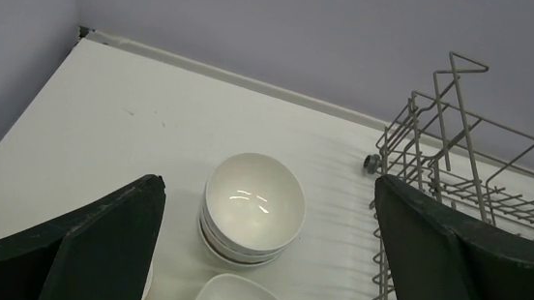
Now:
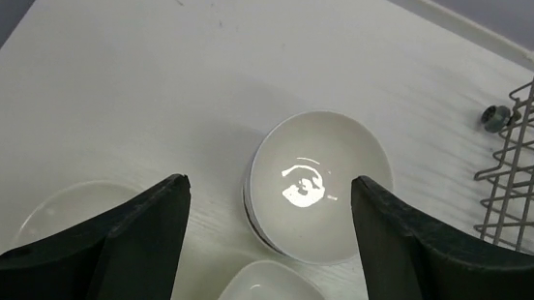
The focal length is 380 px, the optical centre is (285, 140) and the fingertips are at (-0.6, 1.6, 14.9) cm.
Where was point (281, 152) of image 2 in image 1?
[227, 185]
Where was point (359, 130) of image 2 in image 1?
[280, 168]
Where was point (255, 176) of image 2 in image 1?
[211, 200]
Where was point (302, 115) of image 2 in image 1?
[237, 155]
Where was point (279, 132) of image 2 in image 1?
[222, 167]
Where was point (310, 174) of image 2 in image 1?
[250, 203]
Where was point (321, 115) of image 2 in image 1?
[251, 156]
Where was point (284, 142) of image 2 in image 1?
[228, 177]
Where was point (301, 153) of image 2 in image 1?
[241, 187]
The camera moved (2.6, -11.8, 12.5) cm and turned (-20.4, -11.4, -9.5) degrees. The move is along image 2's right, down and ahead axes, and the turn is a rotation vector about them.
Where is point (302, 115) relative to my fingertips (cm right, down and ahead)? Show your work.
Same point in image 1: (237, 155)
Lens distortion: small
Without the rotation = (237, 155) rotated by (20.4, 11.4, 9.5) degrees = (323, 14)
Parallax in y = 14 - 115 = -101 px
Pixels from centre = 14 - 140 = -126 px
Depth = (focal length * move down - pixels from centre * move ahead) / parallax = (380 * (-11.8) - (-126) * 12.5) / (-101) = (-4484 - (-1575)) / (-101) = -2909 / (-101) = 28.8 cm
Right of the camera = (x - centre x) * depth / focal length = (302 - 285) * 28.8 / 380 = 1.3 cm
Down from the camera = (y - centre y) * depth / focal length = (115 - 140) * 28.8 / 380 = -1.9 cm
From the fingertips = (right, down, depth) - fingertips = (1.3, -1.9, 28.8) - (-0.6, 1.6, 14.9) = (1.9, -3.5, 13.9) cm
Would the fingertips close on that exact spot? no
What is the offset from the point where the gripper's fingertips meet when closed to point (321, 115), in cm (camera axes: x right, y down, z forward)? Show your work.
Same point in image 1: (251, 156)
Lens distortion: small
Without the rotation = (251, 156) rotated by (20.4, 11.4, 9.5) degrees = (337, 17)
Parallax in y = 17 - 115 = -98 px
Pixels from centre = 17 - 140 = -123 px
Depth = (focal length * move down - pixels from centre * move ahead) / parallax = (380 * (-11.8) - (-123) * 12.5) / (-98) = (-4484 - (-1537.5)) / (-98) = -2946.5 / (-98) = 30.1 cm
Right of the camera = (x - centre x) * depth / focal length = (321 - 285) * 30.1 / 380 = 2.9 cm
Down from the camera = (y - centre y) * depth / focal length = (115 - 140) * 30.1 / 380 = -2.0 cm
From the fingertips = (right, down, depth) - fingertips = (2.9, -2.0, 30.1) - (-0.6, 1.6, 14.9) = (3.5, -3.6, 15.2) cm
Would the fingertips close on that exact spot? no
